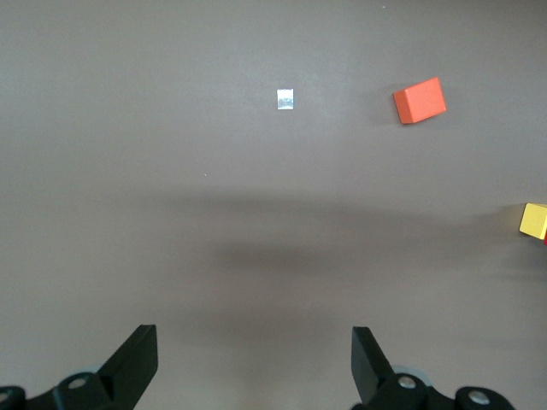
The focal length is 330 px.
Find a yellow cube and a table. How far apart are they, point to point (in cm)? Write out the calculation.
Yellow cube: pixel (533, 220), depth ~ 52.6 cm
Table: pixel (254, 359), depth ~ 60.7 cm
Difference across the image ~ 52.1 cm
Depth difference = 60.7 - 52.6 = 8.1 cm
Straight-line distance = sqrt(difference across the image**2 + depth difference**2) = sqrt(52.1**2 + 8.1**2) = 52.7 cm
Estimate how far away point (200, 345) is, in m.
0.601
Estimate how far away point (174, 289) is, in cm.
57.7
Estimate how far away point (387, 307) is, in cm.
58.3
